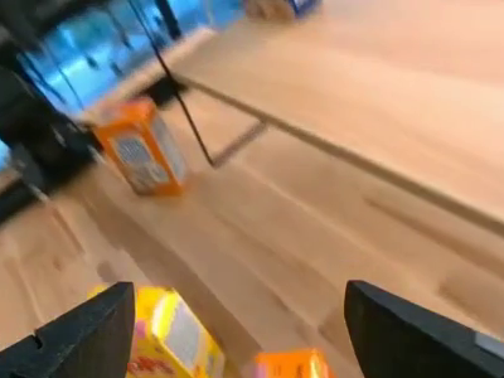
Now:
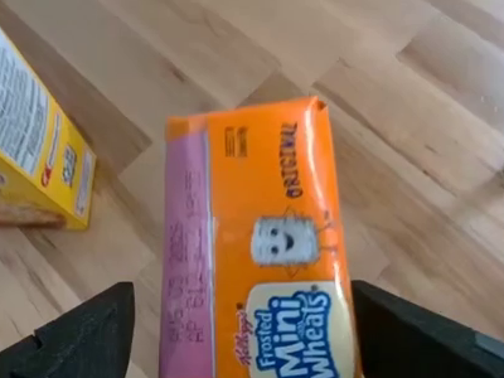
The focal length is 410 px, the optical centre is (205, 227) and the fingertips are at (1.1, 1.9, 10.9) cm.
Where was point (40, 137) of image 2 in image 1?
[196, 350]
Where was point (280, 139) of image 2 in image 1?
[296, 370]
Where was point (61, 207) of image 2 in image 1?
out of view
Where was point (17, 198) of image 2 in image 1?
out of view
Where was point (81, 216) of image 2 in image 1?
out of view
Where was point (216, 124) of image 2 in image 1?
[270, 360]
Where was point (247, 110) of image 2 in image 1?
[284, 355]
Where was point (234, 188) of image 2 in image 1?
out of view
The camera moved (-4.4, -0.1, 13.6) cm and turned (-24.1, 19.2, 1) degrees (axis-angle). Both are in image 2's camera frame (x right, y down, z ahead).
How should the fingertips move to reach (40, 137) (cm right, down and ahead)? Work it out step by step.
Match in image 1: (196, 350)
Lens distortion: small
Corrected for the turn = (196, 350) rotated by (24.1, -19.2, -1) degrees = (54, 176)
Shift in y = 176 - 137 = 39 px
Pixels from centre = 176 - 227 = -51 px
Depth = (focal length · move down - pixels from centre · move ahead) / shift = (410 · (-0.1) - (-51) · 13.6) / 39 = (-41 - (-693.6)) / 39 = 652.6 / 39 = 16.7 cm
Right of the camera = (x - centre x) · depth / focal length = (40 - 205) · 16.7 / 410 = -6.7 cm
Down from the camera = (y - centre y) · depth / focal length = (137 - 227) · 16.7 / 410 = -3.7 cm
From the fingertips = (right, down, depth) - fingertips = (-6.7, -3.7, 16.7) - (1.1, 1.9, 10.9) = (-7.8, -5.6, 5.8) cm
Between the fingers? no
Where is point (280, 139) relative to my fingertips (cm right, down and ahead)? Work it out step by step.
Match in image 1: (296, 370)
Lens distortion: small
Corrected for the turn = (296, 370) rotated by (24.1, -19.2, -1) degrees = (155, 189)
Shift in x = 155 - 280 = -125 px
Pixels from centre = 155 - 205 = -50 px
Depth = (focal length · move right - pixels from centre · move ahead) / shift = (410 · (-4.4) - (-50) · 13.6) / (-125) = (-1804 - (-680)) / (-125) = -1124 / (-125) = 9.0 cm
Right of the camera = (x - centre x) · depth / focal length = (280 - 205) · 9.0 / 410 = 1.6 cm
Down from the camera = (y - centre y) · depth / focal length = (139 - 227) · 9.0 / 410 = -1.9 cm
From the fingertips = (right, down, depth) - fingertips = (1.6, -1.9, 9.0) - (1.1, 1.9, 10.9) = (0.5, -3.8, -1.9) cm
Between the fingers? no
